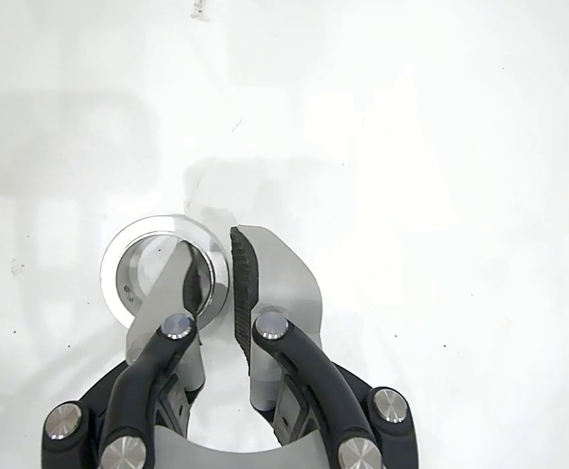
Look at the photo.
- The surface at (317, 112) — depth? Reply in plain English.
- The depth is 5.2 inches.
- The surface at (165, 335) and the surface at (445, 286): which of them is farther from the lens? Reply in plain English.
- The surface at (445, 286) is the farther one.
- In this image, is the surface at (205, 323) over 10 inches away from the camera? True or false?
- false
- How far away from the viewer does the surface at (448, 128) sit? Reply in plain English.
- 5.6 inches, roughly.
